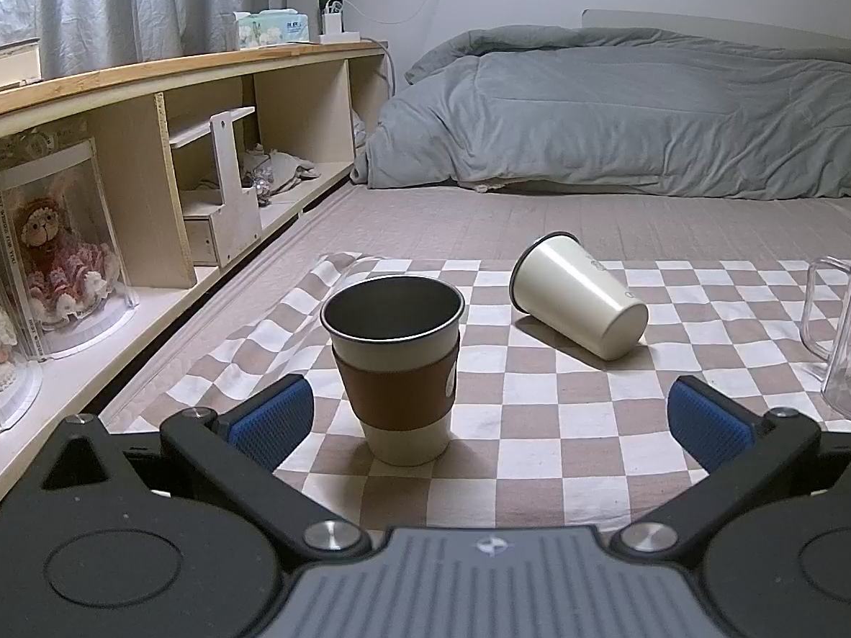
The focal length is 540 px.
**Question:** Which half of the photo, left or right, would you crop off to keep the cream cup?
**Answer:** Left.

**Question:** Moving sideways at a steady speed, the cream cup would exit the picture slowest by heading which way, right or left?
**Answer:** Left.

